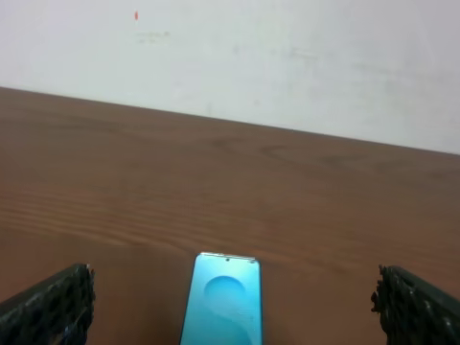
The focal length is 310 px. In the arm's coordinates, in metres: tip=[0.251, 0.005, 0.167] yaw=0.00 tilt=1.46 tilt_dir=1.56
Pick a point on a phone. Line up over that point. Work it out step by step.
Phone: pixel (222, 322)
Going straight down, the gripper lands: below the image
Gap right in the image ≈ 0.015 m
Gap up in the image ≈ 0.094 m
Image right, in the arm's axes = (cos(yaw), sin(yaw)) = (cos(0.00), sin(0.00)) = (1.000, 0.000)
Image up, in the arm's axes = (-sin(yaw), cos(yaw)) = (0.000, 1.000)
Move = gap right · image right + gap up · image up = 0.015 · (1.000, 0.000) + 0.094 · (0.000, 1.000) = (0.015, 0.094) m
New position = tip + move = (0.251, 0.005) + (0.015, 0.094) = (0.266, 0.099) m
Length of the move = √(0.015² + 0.094²) = 0.095 m
Lined up to begin with (within 0.02 m)? 0.095 ≥ 0.02, so no
